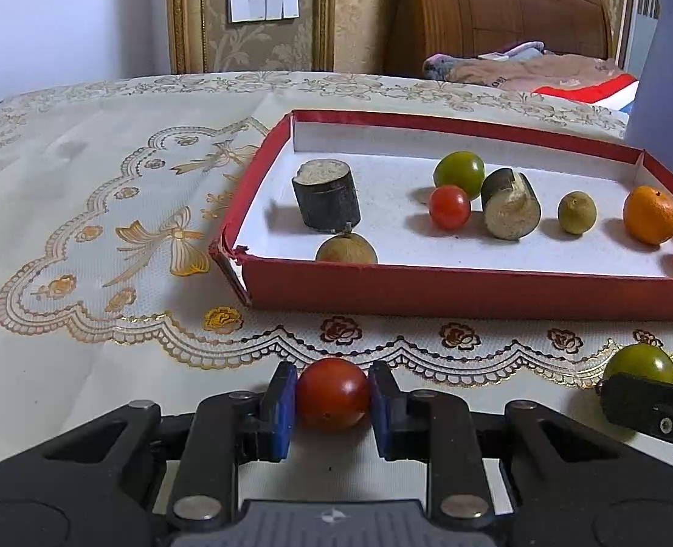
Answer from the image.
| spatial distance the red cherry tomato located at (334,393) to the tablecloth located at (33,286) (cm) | 18.6 |
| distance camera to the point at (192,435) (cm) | 8.2 |
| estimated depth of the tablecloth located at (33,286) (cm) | 21.2 |
